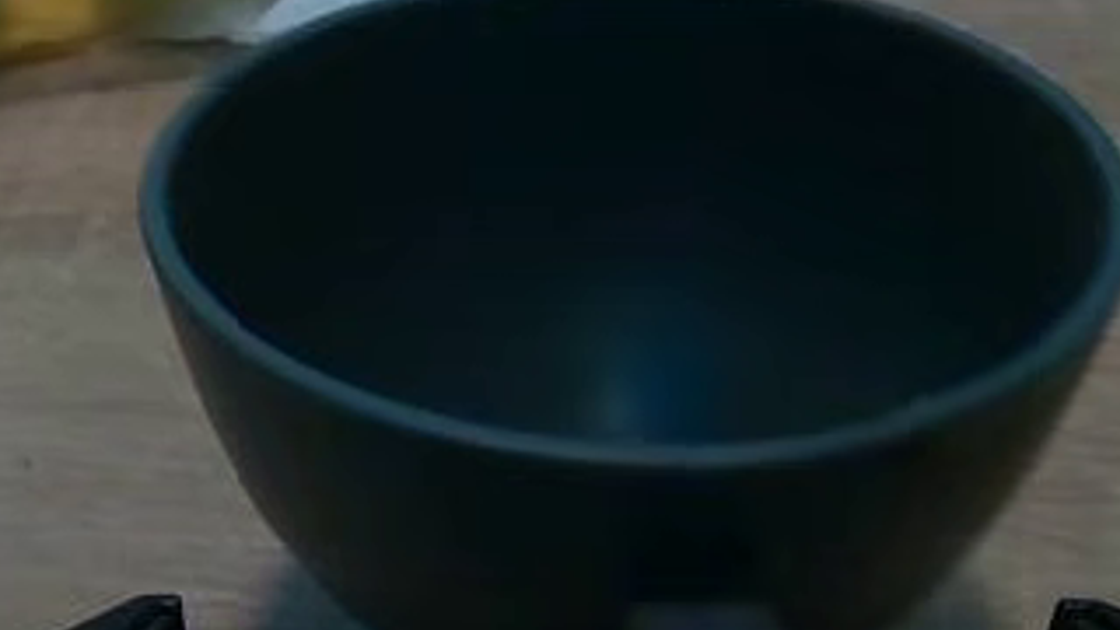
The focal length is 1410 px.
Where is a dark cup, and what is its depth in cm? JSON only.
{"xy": [642, 323], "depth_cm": 19.2}
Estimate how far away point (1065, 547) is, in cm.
19.7
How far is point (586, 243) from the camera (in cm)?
19.1
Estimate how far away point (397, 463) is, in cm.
11.5
